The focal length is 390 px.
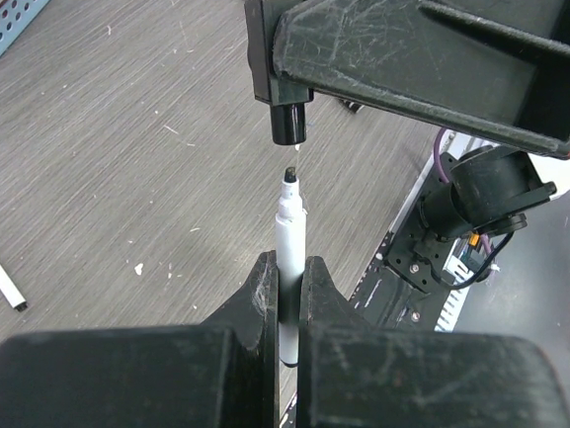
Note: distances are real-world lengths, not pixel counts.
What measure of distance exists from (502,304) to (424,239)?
5.49 inches

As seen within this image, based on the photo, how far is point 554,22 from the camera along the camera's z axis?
10.1 cm

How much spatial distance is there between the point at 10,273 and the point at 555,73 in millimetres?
388

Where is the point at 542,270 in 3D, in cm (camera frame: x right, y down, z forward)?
(36.1, 7.9, 53.0)

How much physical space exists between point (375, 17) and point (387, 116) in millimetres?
472

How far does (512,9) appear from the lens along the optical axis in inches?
3.74

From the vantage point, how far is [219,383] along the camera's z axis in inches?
1.31

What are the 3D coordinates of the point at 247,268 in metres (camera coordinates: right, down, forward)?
(-0.038, 0.055, 0.396)

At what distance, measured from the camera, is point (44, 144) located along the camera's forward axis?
0.370 m

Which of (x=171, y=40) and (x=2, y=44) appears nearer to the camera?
(x=2, y=44)

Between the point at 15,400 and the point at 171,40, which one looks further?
the point at 171,40

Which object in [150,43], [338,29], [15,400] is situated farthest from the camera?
[150,43]

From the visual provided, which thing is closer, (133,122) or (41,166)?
(41,166)

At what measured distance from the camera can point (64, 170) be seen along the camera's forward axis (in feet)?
1.208

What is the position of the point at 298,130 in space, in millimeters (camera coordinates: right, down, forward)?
(3, -20, 96)

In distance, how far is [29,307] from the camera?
323mm

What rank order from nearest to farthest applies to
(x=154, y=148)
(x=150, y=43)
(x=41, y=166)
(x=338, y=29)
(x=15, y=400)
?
(x=15, y=400) < (x=338, y=29) < (x=41, y=166) < (x=154, y=148) < (x=150, y=43)

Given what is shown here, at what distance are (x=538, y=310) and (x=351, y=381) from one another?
58.7 cm

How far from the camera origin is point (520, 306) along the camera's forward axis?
0.495 meters

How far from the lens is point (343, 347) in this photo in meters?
0.036

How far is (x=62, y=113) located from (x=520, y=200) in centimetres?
45.1

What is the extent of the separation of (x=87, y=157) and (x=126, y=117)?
6.0 cm

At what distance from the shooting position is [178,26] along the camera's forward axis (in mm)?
464
